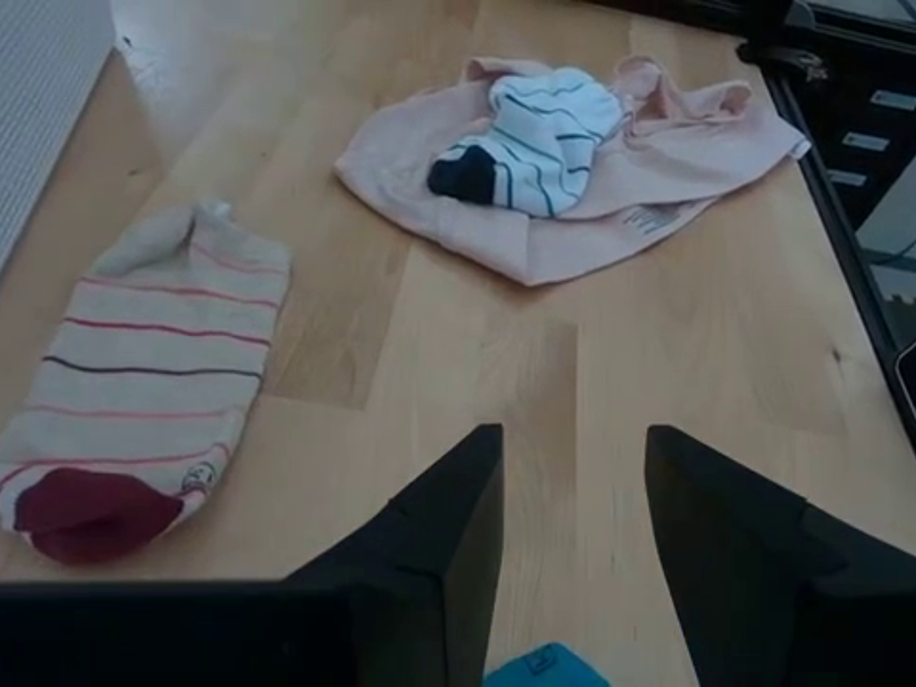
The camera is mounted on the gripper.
Input: To drag the striped sock at (104, 468) toward the middle of the image, which side of it do you hold, left or right?
Output: right
Input: If this photo were placed immediately to the right of another photo, would the striped sock at (104, 468) be closer to the join than to this photo's outer edge?
Output: yes
